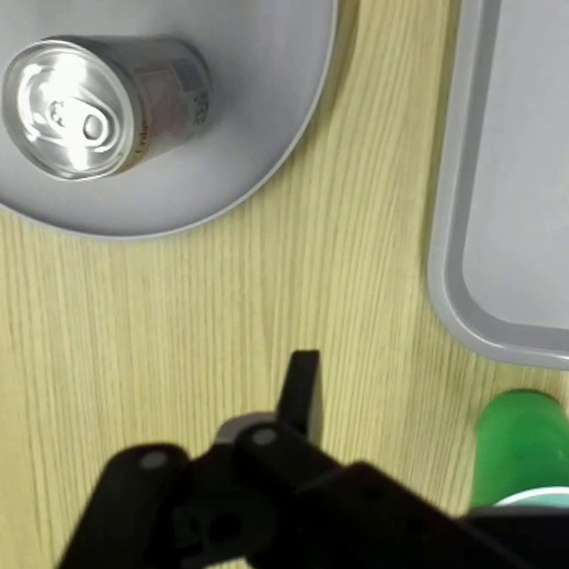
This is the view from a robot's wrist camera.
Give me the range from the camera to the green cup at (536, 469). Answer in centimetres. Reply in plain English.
From the viewpoint of this photo, the green cup at (536, 469) is 30.0 cm away.

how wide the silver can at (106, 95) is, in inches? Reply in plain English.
The silver can at (106, 95) is approximately 2.2 in in width.

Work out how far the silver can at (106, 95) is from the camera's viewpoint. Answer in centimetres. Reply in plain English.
The z-distance from the camera to the silver can at (106, 95) is 24.3 cm.

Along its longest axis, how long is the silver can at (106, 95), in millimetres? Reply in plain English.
Measured along its longest side, the silver can at (106, 95) is about 99 mm.

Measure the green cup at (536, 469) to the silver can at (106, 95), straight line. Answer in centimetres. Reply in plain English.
The distance of the green cup at (536, 469) from the silver can at (106, 95) is about 24.9 cm.

